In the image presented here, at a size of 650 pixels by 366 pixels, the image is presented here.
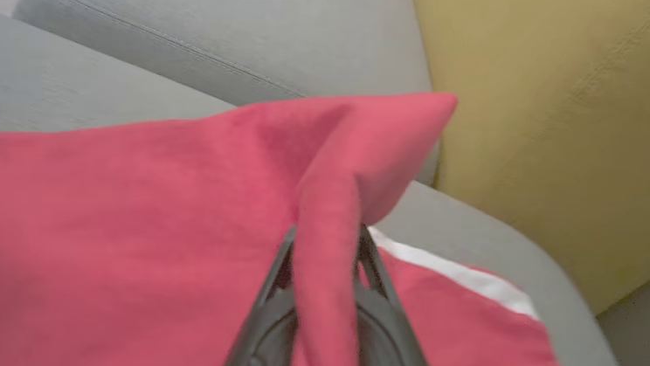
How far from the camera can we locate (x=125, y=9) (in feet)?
1.60

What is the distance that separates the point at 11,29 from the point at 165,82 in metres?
0.12

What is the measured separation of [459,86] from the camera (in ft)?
2.18

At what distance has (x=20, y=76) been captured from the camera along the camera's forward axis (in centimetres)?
28.0

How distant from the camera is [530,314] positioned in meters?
0.28

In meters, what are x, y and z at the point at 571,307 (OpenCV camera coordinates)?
(0.226, 0.114, 0.388)

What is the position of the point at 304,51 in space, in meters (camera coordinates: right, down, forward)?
(-0.026, -0.167, 0.553)

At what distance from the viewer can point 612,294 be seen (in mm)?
585

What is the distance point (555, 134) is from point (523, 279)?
18.4cm

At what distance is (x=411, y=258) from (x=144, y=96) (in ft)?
0.75

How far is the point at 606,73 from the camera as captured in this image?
425 mm

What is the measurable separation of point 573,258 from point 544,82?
0.23 meters

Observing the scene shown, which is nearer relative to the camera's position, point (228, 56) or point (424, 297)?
point (424, 297)

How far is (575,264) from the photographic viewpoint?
1.810 ft

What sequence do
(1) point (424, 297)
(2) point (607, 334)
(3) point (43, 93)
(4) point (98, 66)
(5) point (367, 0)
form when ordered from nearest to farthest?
(1) point (424, 297) < (3) point (43, 93) < (4) point (98, 66) < (2) point (607, 334) < (5) point (367, 0)

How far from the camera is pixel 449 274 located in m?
0.26

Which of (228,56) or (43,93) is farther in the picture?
(228,56)

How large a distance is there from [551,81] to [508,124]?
0.07 metres

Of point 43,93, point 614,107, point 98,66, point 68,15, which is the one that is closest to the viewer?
point 43,93

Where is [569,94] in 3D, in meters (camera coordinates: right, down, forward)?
(0.255, -0.092, 0.451)

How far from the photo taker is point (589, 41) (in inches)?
17.35

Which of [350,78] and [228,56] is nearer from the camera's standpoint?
[228,56]

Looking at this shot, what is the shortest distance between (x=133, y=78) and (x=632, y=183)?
0.52 meters
